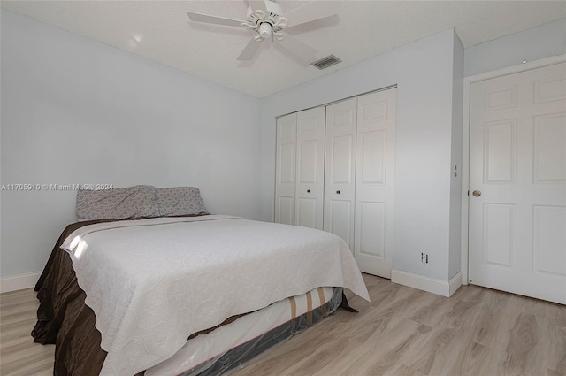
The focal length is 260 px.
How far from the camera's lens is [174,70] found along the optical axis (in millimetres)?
3295

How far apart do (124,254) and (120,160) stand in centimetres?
194

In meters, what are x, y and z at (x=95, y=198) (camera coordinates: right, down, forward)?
(-1.83, 0.10, 2.56)

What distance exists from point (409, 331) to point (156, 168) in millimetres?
2989

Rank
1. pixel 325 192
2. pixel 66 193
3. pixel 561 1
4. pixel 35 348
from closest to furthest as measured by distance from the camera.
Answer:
pixel 35 348 < pixel 561 1 < pixel 66 193 < pixel 325 192

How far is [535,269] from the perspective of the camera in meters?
2.31

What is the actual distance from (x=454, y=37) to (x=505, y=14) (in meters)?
0.37

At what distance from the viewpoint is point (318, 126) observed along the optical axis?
11.6 ft

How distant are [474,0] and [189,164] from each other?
3271mm

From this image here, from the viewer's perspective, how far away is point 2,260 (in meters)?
2.29

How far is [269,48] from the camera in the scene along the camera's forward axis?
2789 millimetres

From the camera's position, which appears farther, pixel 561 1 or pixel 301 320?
pixel 561 1

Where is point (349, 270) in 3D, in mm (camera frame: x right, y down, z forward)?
(496, 611, 1953)

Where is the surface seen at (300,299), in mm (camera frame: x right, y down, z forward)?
(112, 723, 1704)

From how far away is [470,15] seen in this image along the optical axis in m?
2.22

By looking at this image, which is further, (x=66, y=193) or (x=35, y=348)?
(x=66, y=193)

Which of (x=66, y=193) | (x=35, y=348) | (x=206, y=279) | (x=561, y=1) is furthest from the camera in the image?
(x=66, y=193)

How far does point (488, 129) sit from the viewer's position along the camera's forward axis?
2.56m

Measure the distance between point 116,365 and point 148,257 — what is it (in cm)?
43

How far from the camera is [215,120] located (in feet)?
12.2

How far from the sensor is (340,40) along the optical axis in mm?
2621

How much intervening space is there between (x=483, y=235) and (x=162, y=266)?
2.88 m

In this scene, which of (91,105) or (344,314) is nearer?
(344,314)
